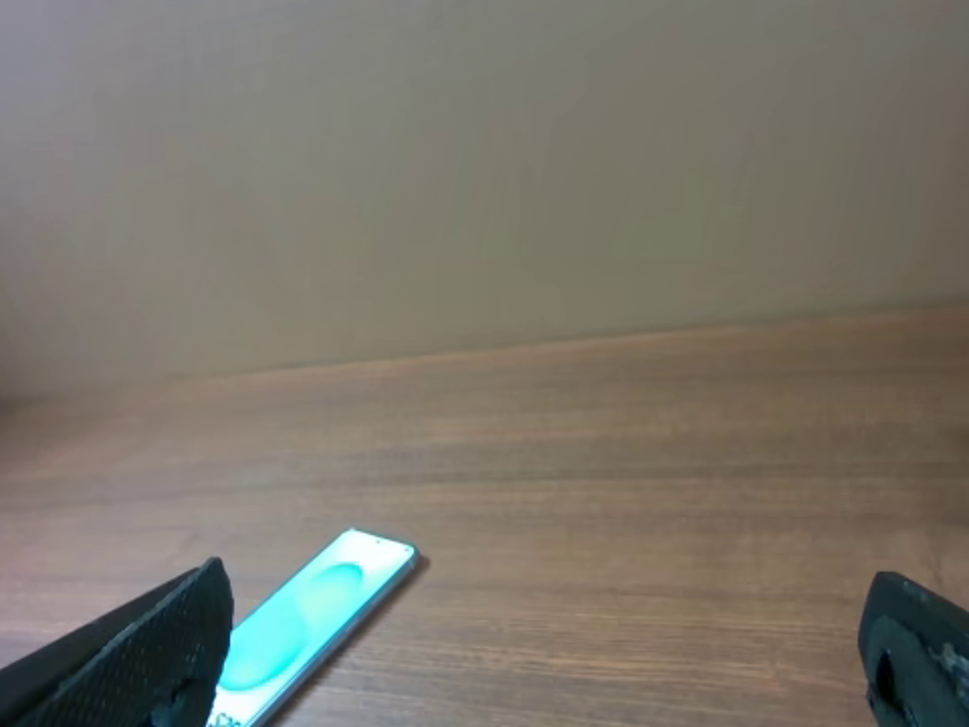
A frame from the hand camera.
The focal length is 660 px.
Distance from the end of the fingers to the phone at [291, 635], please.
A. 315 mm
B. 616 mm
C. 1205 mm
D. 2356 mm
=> A
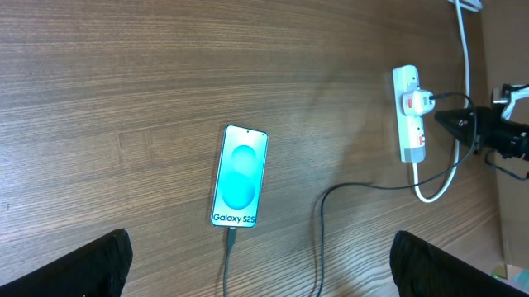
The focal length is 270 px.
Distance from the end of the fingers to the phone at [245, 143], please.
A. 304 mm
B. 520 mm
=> A
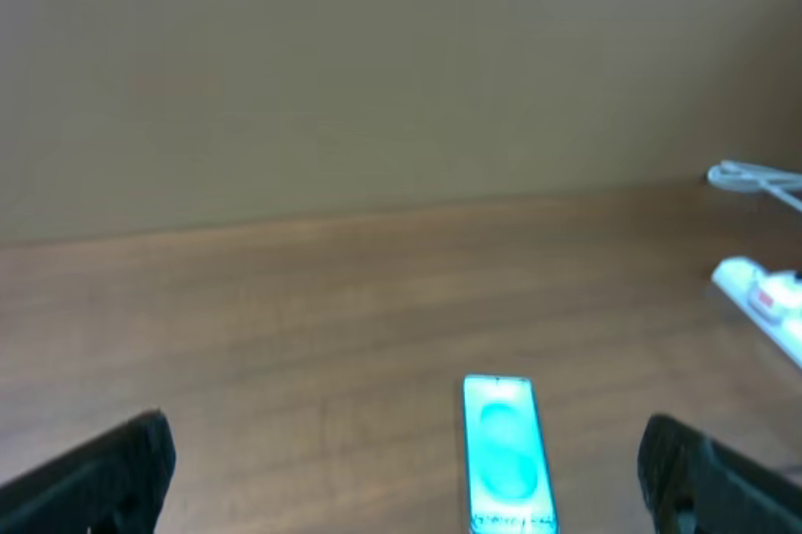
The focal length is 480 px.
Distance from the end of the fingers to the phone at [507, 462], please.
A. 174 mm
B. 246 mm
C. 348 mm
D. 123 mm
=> C
